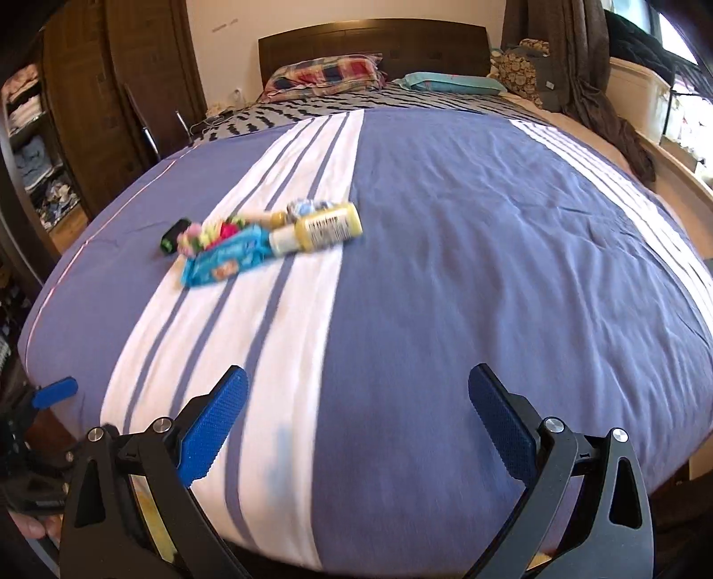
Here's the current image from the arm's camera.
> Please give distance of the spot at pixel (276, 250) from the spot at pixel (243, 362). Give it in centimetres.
10.8cm
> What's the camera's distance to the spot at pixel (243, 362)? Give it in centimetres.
16.4cm
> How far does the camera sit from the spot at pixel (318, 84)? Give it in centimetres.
110.6cm
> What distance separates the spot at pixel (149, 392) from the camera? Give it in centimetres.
15.4cm
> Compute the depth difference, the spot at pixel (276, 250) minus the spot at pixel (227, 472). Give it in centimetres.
11.5cm
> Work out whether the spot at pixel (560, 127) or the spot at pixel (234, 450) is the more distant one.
the spot at pixel (560, 127)
